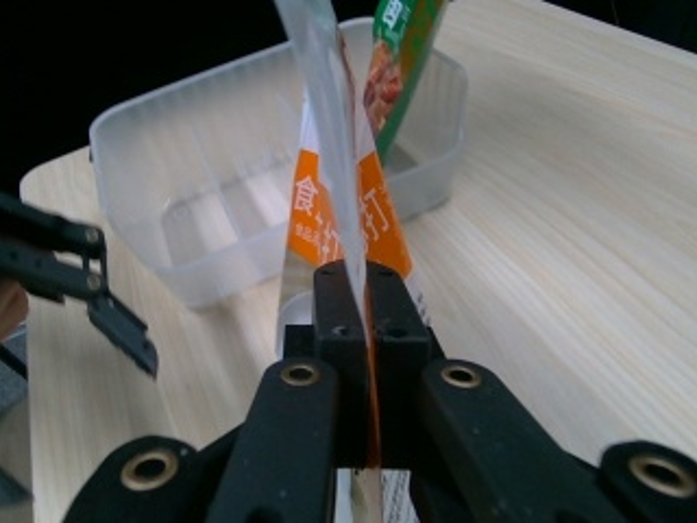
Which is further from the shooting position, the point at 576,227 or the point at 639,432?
the point at 576,227

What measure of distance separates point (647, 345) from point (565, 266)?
63mm

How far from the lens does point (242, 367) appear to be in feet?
0.938

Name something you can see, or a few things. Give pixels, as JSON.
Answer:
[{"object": "clear plastic tub", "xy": [203, 164]}]

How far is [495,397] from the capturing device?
0.066 metres

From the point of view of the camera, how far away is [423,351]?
0.249ft

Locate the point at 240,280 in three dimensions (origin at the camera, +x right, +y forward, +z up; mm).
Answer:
(-72, 312, -12)

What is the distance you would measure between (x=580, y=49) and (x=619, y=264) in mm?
281

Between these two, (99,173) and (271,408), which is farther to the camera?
(99,173)

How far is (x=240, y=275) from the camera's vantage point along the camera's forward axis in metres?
0.307

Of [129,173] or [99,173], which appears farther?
[129,173]

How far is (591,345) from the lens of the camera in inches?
10.72

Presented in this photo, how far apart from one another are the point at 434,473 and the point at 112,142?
1.103 feet

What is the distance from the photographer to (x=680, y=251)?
307 mm

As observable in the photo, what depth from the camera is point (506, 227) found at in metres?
0.337

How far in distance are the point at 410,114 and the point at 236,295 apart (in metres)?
0.197

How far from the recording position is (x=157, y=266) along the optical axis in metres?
0.276

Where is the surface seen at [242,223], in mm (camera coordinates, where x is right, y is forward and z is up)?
(-84, 371, 30)
